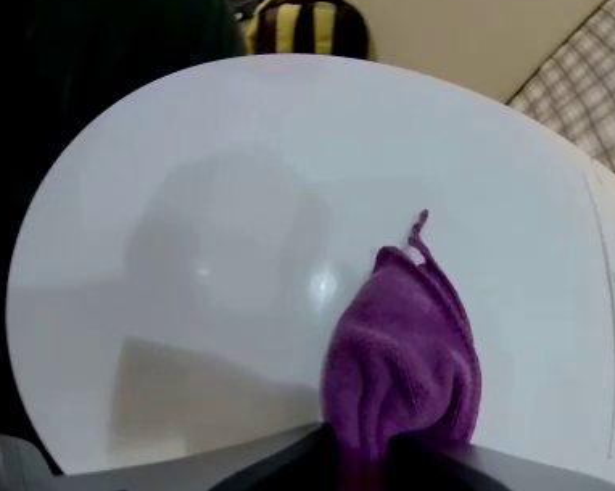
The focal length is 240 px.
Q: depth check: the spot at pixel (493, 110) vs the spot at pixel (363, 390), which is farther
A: Of the spot at pixel (493, 110) and the spot at pixel (363, 390), the one sitting further away is the spot at pixel (493, 110).
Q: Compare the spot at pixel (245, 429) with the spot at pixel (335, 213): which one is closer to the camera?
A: In the depth comparison of the spot at pixel (245, 429) and the spot at pixel (335, 213), the closer one is the spot at pixel (245, 429).
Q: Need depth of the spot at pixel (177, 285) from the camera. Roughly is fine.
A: Looking through the camera, the spot at pixel (177, 285) is about 15 centimeters away.
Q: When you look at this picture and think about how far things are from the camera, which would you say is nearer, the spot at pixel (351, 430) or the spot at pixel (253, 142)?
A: Depth-wise, of the spot at pixel (351, 430) and the spot at pixel (253, 142), the nearer is the spot at pixel (351, 430).
